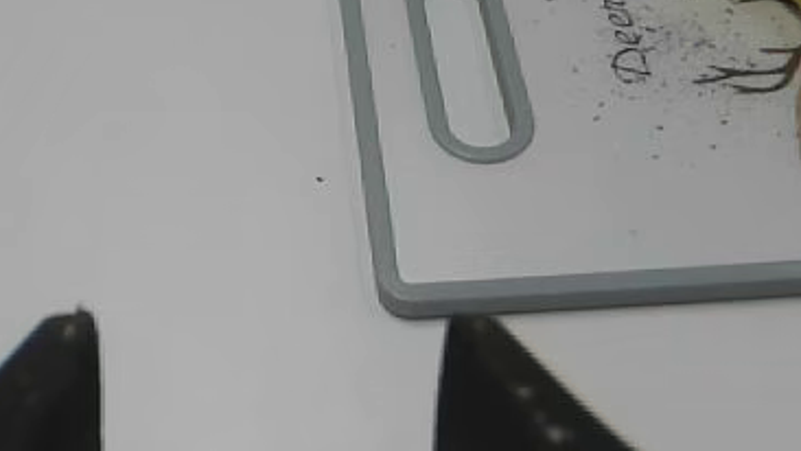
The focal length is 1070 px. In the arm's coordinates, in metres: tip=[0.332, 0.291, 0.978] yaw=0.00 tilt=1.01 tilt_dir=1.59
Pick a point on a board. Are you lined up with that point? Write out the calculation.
Board: pixel (637, 274)
Going straight down, the gripper lands: below the picture
Gap right in the picture ≈ 0.125 m
Gap up in the picture ≈ 0.135 m
Picture right, in the arm's axes = (cos(yaw), sin(yaw)) = (cos(0.00), sin(0.00)) = (1.000, 0.000)
Picture up, in the arm's axes = (-sin(yaw), cos(yaw)) = (0.000, 1.000)
Move = gap right × picture right + gap up × picture up = 0.125 × (1.000, 0.000) + 0.135 × (0.000, 1.000) = (0.125, 0.135) m
Target = tip + move = (0.332, 0.291) + (0.125, 0.135) = (0.457, 0.426) m
Distance to move = √(0.125² + 0.135²) = 0.184 m
Lined up (within 0.02 m)? 0.184 ≥ 0.02, so no
